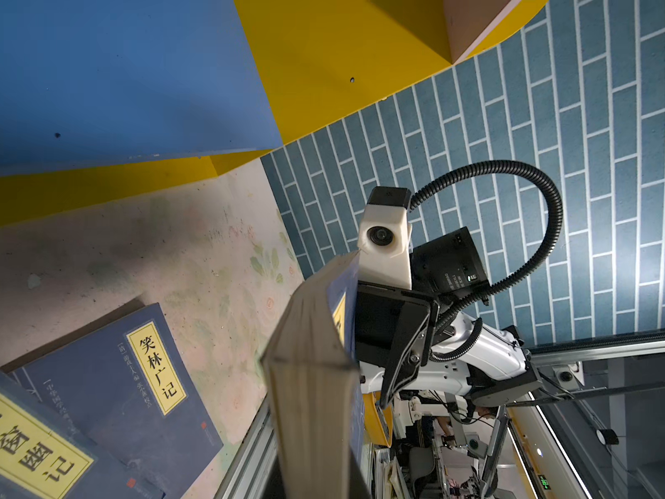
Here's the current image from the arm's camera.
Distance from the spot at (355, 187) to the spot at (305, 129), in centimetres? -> 31.7 cm.
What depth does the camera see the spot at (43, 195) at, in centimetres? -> 24.0 cm.
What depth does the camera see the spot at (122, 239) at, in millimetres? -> 303 mm.
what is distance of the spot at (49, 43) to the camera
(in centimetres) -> 15.2 cm.
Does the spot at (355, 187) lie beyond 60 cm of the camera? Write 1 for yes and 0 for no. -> 1
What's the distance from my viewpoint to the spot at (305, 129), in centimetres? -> 44.5 cm.
